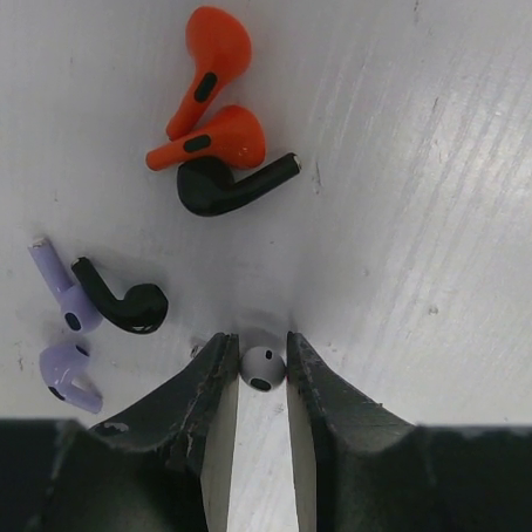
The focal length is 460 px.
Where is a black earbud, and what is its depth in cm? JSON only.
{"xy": [209, 192], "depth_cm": 12.0}
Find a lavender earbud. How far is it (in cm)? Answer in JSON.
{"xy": [63, 362], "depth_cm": 15.7}
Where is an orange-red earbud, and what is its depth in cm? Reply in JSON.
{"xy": [219, 47], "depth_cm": 10.4}
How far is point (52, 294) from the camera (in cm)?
15.4
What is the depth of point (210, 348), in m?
0.12
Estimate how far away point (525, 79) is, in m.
0.11
